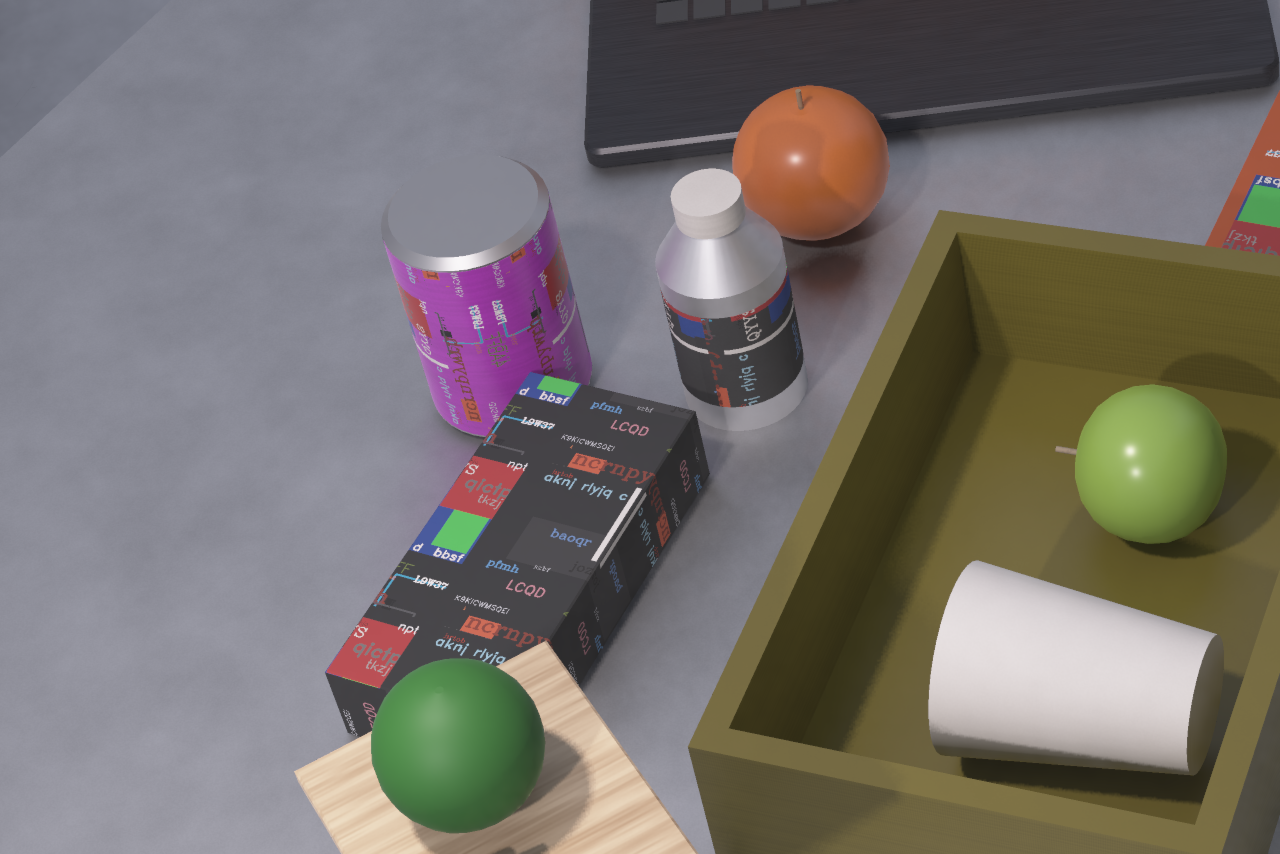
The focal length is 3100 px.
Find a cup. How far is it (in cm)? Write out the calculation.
Pixel: (1069, 679)
Edge pixels: (934, 653), (1218, 704)
Size in the image = √((1218 - 934)² + (704 - 653)²) = 289 px
Actual size ≈ 11.0 cm
Depth = focal length × actual size / size in the image = 3100 × 11.0 / 289 = 118.0 cm
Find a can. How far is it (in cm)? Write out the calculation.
Pixel: (483, 285)
Edge pixels: (447, 159), (518, 386)
Size in the image = √((518 - 447)² + (386 - 159)²) = 238 px
Actual size ≈ 10.4 cm
Depth = focal length × actual size / size in the image = 3100 × 10.4 / 238 = 135.5 cm
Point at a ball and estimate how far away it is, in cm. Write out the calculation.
Pixel: (457, 745)
Edge pixels: (371, 745), (544, 745)
Size in the image = 544 - 371 = 173 px
Actual size ≈ 5.5 cm
Depth = focal length × actual size / size in the image = 3100 × 5.5 / 173 = 98.6 cm
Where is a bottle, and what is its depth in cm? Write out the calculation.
Pixel: (729, 306)
Edge pixels: (666, 311), (790, 287)
Size in the image = √((790 - 666)² + (311 - 287)²) = 126 px
Actual size ≈ 5.4 cm
Depth = focal length × actual size / size in the image = 3100 × 5.4 / 126 = 132.9 cm
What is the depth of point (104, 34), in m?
3.089
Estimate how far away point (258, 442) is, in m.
1.409
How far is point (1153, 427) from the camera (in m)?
1.229
